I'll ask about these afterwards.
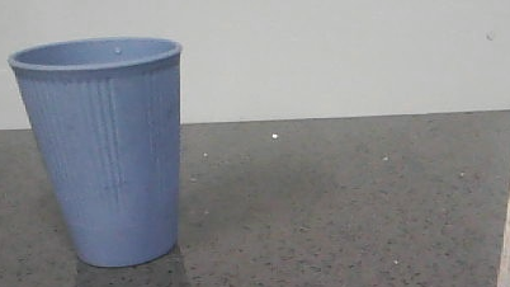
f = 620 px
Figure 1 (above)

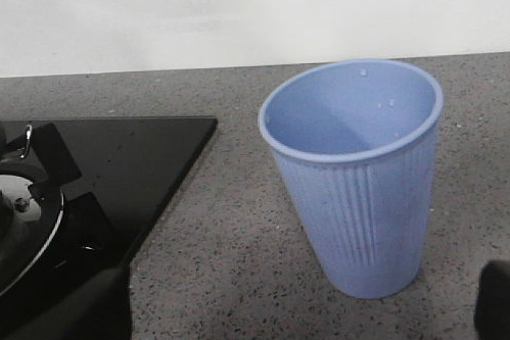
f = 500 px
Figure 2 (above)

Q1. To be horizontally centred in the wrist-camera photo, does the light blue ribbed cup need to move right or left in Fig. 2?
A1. left

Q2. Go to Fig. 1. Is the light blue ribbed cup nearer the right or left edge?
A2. left

